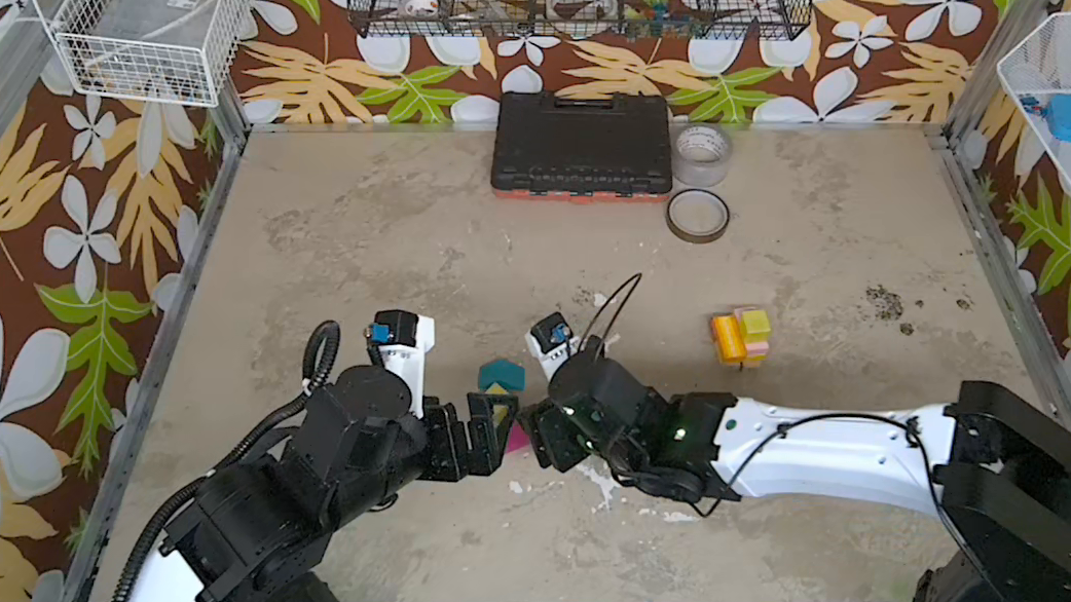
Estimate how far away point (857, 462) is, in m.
0.509
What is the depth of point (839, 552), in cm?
82.8
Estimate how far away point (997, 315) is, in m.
1.024
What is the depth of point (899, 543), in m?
0.834
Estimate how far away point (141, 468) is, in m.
0.890
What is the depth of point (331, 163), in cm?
119.2
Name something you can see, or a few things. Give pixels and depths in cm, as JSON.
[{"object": "black plastic tool case", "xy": [544, 145], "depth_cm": 115.5}, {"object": "brown tape ring", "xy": [694, 216], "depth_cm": 110.6}, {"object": "clear glass jar", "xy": [700, 152], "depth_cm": 118.7}, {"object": "white wire basket", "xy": [152, 1], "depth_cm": 87.1}]
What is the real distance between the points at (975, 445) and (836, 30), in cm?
76.5
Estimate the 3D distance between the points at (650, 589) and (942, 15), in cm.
88.3
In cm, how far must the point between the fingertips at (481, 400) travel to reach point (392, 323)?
14.0
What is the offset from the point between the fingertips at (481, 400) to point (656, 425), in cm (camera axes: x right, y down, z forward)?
15.8, 0.0, -8.4
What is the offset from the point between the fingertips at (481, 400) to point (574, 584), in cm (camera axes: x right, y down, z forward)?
9.1, 21.9, 8.2
